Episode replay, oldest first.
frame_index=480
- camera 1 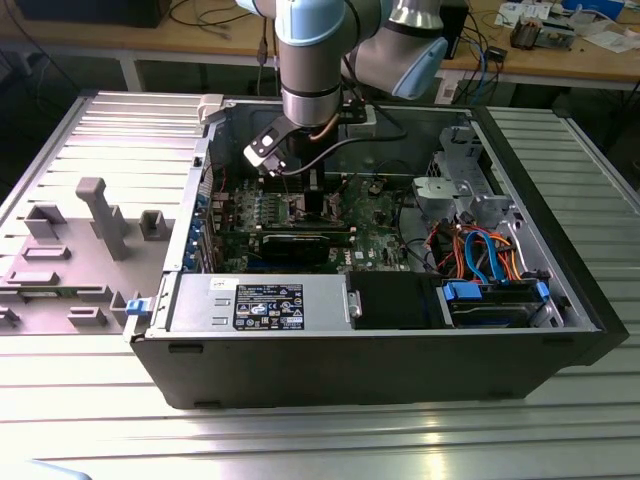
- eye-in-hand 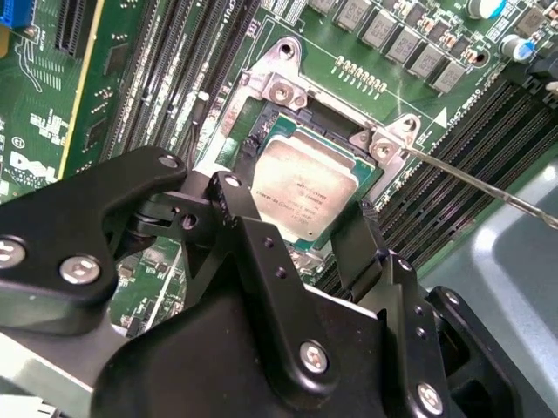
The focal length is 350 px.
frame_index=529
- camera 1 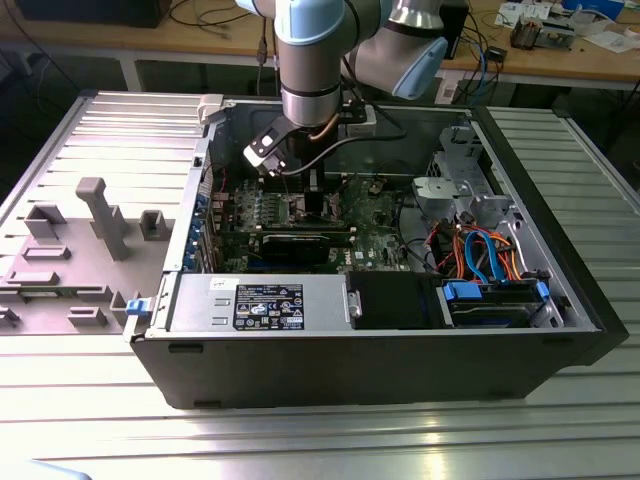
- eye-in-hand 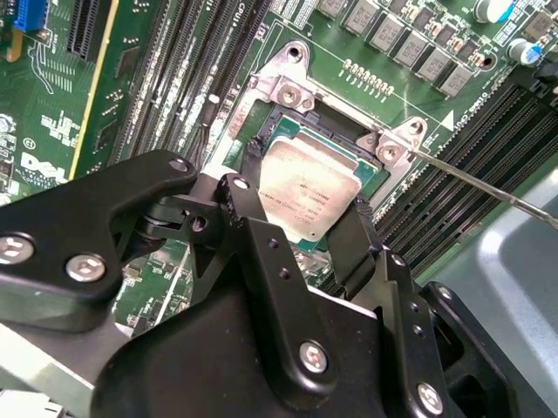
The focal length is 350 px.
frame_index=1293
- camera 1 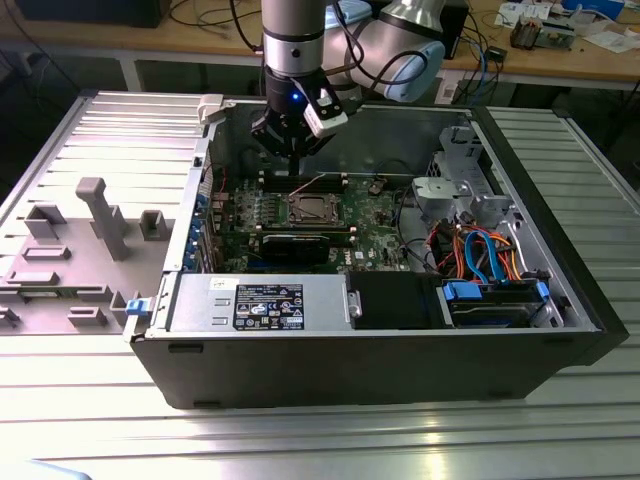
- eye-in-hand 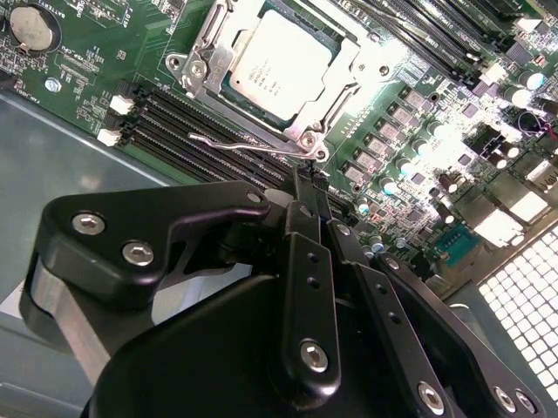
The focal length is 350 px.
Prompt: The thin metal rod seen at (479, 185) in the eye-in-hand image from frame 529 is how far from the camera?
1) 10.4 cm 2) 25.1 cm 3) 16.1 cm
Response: 1

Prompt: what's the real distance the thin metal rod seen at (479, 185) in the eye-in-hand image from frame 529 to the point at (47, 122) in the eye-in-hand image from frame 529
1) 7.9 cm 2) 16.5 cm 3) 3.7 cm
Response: 2

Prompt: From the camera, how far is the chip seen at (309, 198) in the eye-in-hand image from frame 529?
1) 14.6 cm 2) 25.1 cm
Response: 1

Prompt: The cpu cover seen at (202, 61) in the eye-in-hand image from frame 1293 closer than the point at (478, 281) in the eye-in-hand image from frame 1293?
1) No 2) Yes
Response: 2

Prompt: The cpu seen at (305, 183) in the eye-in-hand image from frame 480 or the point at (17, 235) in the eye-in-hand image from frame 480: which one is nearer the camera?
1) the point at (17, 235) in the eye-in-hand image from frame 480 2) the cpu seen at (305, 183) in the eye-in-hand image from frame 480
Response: 1

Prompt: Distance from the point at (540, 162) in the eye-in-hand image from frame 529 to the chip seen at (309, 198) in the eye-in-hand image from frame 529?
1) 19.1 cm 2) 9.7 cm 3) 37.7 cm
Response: 2

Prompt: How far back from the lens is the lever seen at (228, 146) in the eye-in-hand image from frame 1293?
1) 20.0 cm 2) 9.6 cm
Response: 1

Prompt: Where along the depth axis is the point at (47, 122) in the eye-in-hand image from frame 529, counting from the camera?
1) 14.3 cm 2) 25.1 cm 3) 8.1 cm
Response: 1

